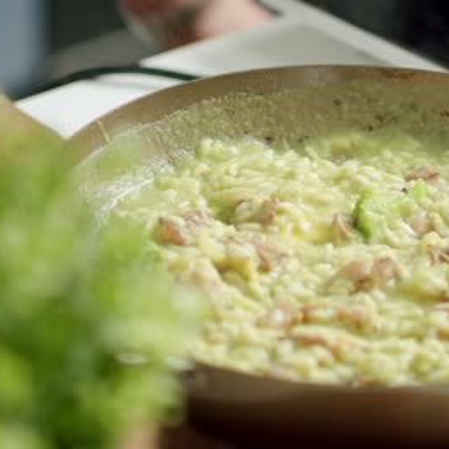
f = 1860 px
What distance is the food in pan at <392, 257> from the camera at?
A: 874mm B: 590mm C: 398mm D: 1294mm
A
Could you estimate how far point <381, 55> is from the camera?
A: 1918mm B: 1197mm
B
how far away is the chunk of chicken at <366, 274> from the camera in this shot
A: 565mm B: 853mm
B
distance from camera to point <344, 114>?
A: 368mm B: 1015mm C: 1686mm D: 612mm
B
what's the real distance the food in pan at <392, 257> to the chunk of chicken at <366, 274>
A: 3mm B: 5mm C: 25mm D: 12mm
C
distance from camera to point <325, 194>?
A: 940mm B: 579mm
A
